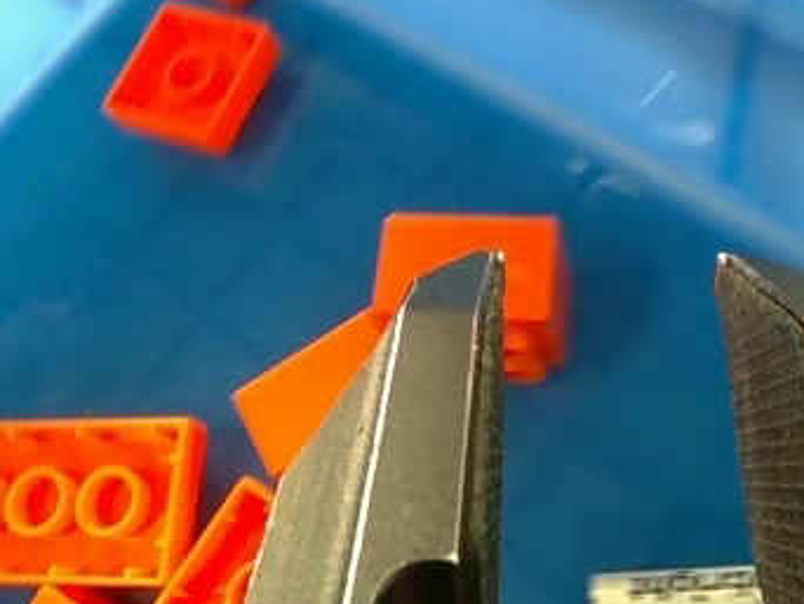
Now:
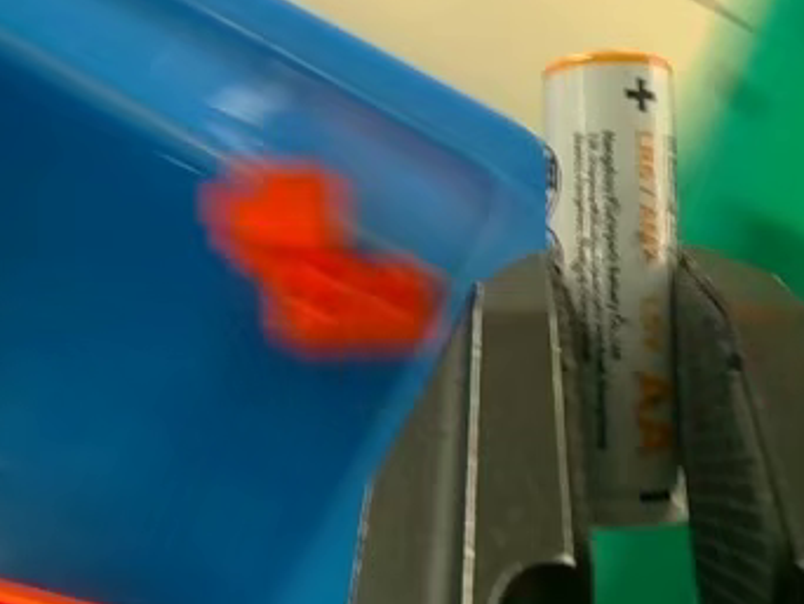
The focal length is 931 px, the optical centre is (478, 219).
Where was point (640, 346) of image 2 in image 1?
moved
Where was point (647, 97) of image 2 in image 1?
out of view
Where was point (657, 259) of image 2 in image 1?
moved
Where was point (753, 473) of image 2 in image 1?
on the gripper
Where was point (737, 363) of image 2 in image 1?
on the gripper
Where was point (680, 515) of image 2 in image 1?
on the gripper
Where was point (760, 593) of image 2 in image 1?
on the gripper
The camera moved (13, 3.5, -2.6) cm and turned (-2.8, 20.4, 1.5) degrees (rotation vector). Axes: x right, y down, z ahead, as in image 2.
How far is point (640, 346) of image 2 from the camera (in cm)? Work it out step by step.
In image 1: it moved, so can't triangulate
Depth ≈ 8.7 cm
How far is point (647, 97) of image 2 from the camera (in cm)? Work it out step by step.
In image 1: out of view, so can't triangulate
Depth ≈ 9.2 cm
